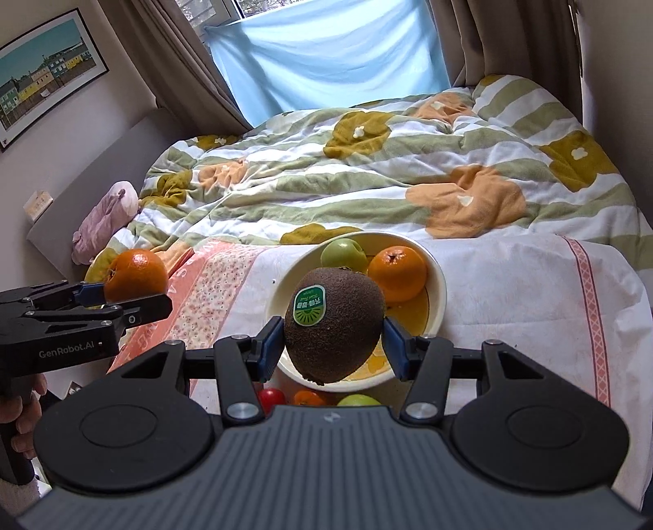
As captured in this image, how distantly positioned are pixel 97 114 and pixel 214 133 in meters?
0.736

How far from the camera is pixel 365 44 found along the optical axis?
1218 mm

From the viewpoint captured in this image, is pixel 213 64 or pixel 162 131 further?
pixel 162 131

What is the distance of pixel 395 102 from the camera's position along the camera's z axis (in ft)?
3.774

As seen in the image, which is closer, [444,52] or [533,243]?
[533,243]

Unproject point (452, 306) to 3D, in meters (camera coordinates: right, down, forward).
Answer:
(0.132, 0.060, 0.305)

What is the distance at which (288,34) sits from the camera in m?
1.258

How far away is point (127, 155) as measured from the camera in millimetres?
1260

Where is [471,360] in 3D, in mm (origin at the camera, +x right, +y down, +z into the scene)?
(46, 35, 86)

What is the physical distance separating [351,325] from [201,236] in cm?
99.4

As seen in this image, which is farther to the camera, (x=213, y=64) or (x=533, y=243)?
(x=213, y=64)

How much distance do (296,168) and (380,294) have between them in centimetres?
95.4

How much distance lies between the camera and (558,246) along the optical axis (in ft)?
0.965

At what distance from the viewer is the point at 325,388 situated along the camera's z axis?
253 millimetres

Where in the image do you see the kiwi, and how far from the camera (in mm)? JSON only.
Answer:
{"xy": [334, 322], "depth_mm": 124}

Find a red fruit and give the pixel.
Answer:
[272,398]

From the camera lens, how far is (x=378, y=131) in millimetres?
909

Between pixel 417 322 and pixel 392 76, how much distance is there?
4.530ft

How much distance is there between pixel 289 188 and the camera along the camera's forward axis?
934 millimetres
